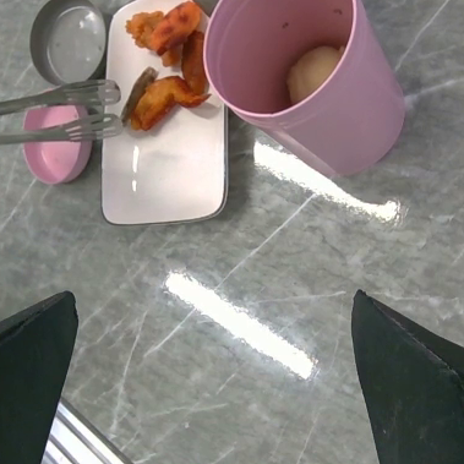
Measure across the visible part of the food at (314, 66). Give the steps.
Real size ≈ 5.2 cm
Edges: (289, 92), (334, 47)
Size in pixels = √((334 - 289)² + (92 - 47)²) = 64 px
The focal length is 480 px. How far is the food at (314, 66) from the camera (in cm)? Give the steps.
Distance from the camera = focal length · real size / size in pixels = 480 · 5.2 / 64 = 39.0 cm
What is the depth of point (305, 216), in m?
0.44
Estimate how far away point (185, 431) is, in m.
0.48
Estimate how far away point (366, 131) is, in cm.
35.4
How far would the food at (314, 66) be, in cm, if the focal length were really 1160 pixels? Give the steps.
Distance from the camera = focal length · real size / size in pixels = 1160 · 5.2 / 64 = 94.2 cm
